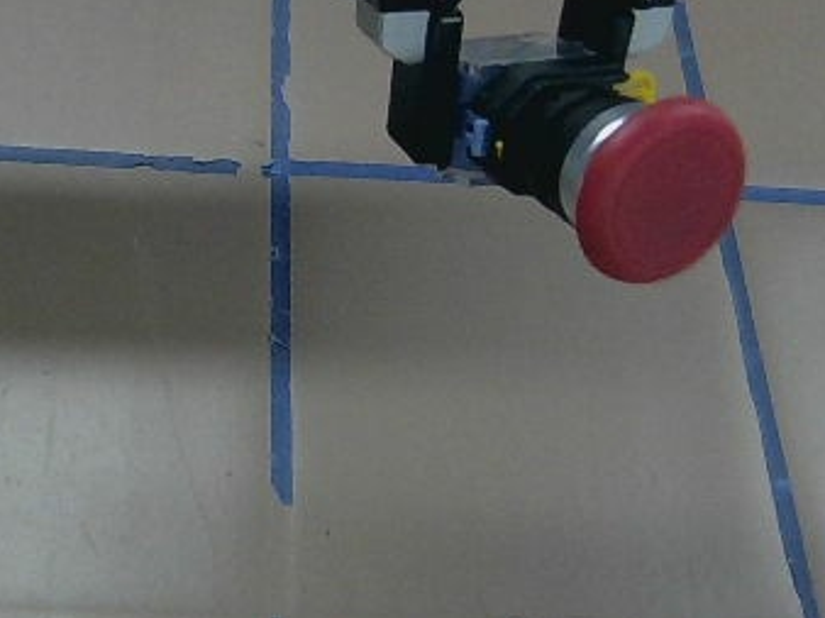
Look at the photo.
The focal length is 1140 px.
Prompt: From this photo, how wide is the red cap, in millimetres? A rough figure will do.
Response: 46mm

